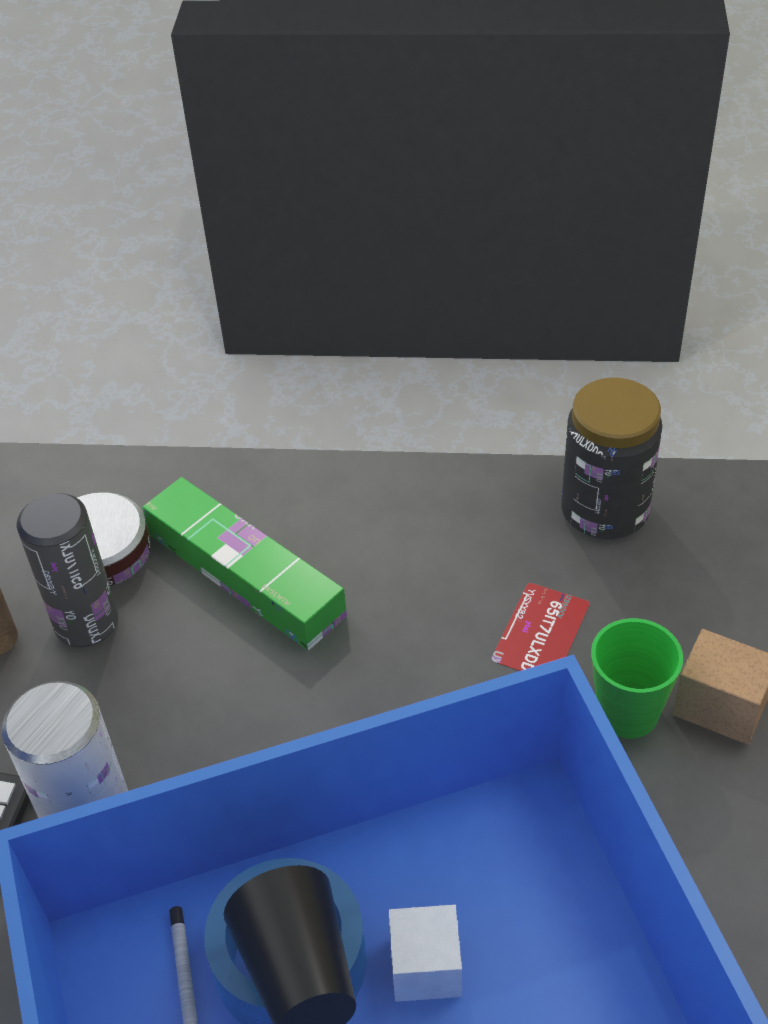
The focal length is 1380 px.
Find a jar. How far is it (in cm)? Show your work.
Pixel: (611, 457)
Edges: (598, 537), (621, 378)
Apparent size = √((621 - 598)² + (537 - 378)²) = 161 px
Physical size ≈ 13.7 cm
Depth = focal length · physical size / apparent size = 1380 · 13.7 / 161 = 117.4 cm
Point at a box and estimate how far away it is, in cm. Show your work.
Pixel: (723, 686)
Edges: (707, 728), (741, 643)
Apparent size = √((741 - 707)² + (728 - 643)²) = 92 px
Physical size ≈ 7.0 cm
Depth = focal length · physical size / apparent size = 1380 · 7.0 / 92 = 105.0 cm
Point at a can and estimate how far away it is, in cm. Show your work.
Pixel: (61, 748)
Edges: (13, 762), (106, 729)
Apparent size = √((106 - 13)² + (762 - 729)²) = 99 px
Physical size ≈ 6.4 cm
Depth = focal length · physical size / apparent size = 1380 · 6.4 / 99 = 89.2 cm
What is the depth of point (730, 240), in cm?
285.8
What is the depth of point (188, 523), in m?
1.156
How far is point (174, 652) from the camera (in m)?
1.114
